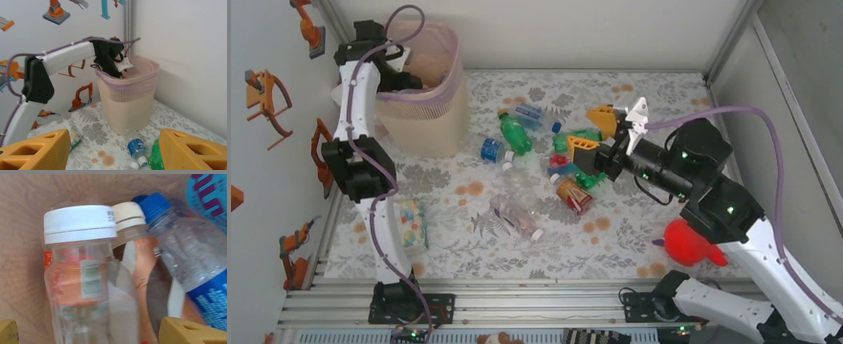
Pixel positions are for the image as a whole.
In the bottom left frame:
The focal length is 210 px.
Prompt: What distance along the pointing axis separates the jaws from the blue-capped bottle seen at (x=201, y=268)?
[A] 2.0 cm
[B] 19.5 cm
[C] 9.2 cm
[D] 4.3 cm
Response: [D] 4.3 cm

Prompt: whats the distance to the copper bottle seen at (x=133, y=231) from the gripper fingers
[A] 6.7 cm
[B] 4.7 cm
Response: [A] 6.7 cm

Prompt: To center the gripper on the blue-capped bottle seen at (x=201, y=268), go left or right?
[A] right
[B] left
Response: [A] right

